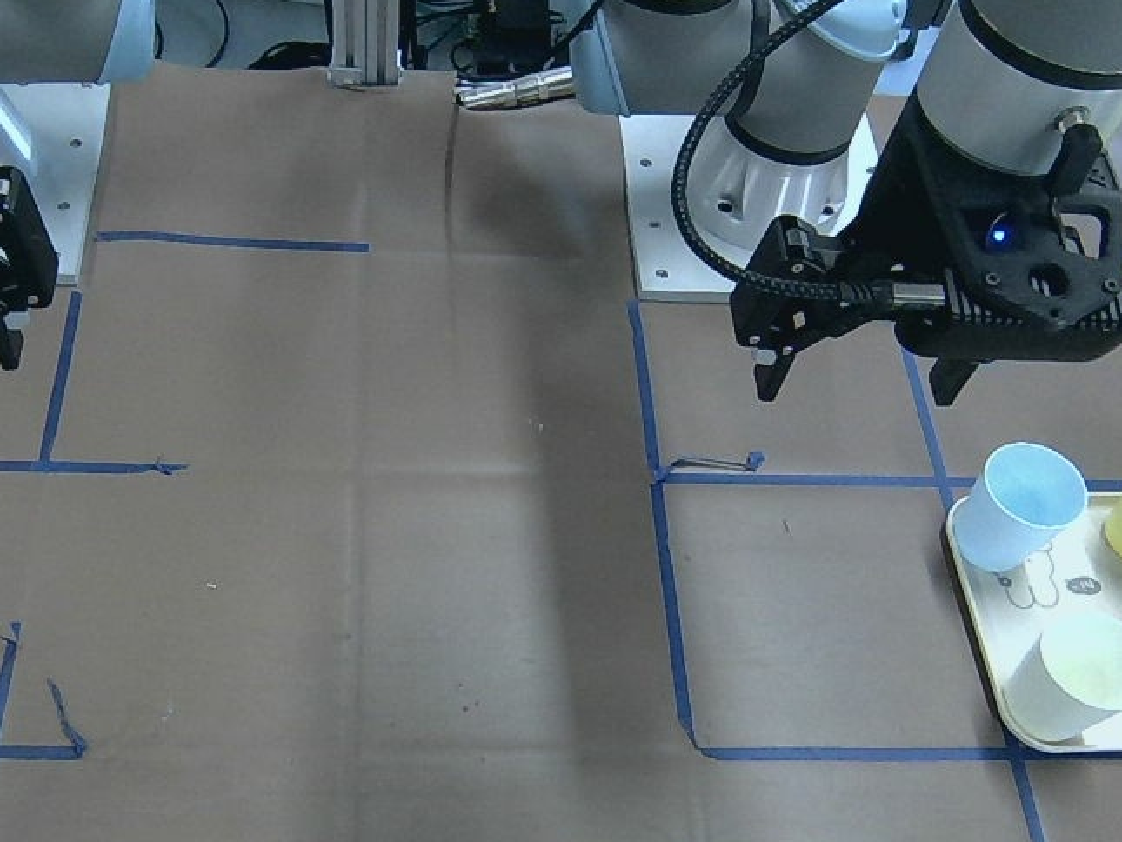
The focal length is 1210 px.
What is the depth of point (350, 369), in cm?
102.5
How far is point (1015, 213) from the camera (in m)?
0.47
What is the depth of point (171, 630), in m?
0.90
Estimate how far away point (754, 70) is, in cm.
95.0
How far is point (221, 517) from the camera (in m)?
0.95
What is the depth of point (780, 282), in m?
0.54
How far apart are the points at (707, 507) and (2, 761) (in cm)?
56.5
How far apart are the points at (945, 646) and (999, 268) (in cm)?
52.4
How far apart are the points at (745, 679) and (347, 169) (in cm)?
60.9
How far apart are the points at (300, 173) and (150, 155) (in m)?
0.14
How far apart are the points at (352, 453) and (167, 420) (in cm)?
15.4
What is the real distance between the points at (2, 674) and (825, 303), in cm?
61.7
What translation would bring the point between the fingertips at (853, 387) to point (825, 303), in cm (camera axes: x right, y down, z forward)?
-3.4, -2.9, -6.3
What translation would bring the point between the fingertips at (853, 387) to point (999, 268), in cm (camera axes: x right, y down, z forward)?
-0.3, -1.8, -17.1
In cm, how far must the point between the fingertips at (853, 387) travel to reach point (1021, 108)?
20.1
